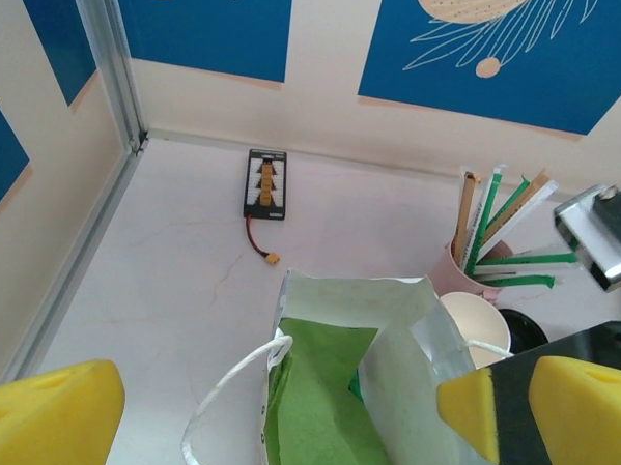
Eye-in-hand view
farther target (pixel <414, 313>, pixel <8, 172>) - pixel <8, 172>
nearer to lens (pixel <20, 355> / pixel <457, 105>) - pixel <20, 355>
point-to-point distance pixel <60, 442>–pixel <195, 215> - 59.0 cm
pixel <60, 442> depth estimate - 7.6 cm
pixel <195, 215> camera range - 64.7 cm
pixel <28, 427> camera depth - 6.8 cm
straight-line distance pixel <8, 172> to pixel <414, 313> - 47.0 cm
